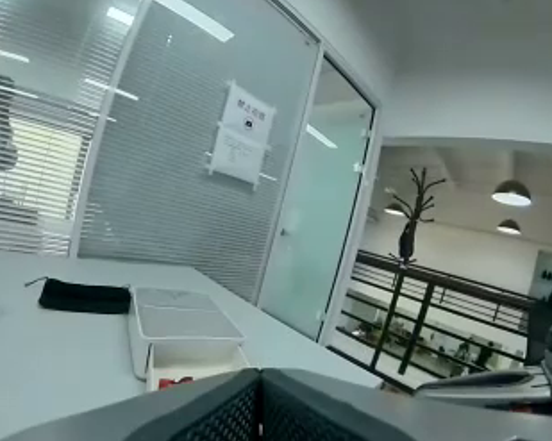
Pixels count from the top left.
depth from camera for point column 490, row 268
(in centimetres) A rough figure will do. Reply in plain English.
From the viewpoint of this photo, point column 490, row 268 is 287 cm away.
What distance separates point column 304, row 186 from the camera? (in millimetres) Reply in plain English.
In camera coordinates, point column 304, row 186 has a depth of 1865 mm.
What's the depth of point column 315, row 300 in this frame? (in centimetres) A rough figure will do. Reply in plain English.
Point column 315, row 300 sits 221 cm from the camera.
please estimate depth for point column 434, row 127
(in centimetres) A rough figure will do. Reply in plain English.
In this image, the depth of point column 434, row 127 is roughly 226 cm.
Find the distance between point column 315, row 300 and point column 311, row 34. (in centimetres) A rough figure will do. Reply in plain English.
The segment joining point column 315, row 300 and point column 311, row 34 has a length of 200 cm.
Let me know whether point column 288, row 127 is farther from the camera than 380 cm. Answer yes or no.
No.
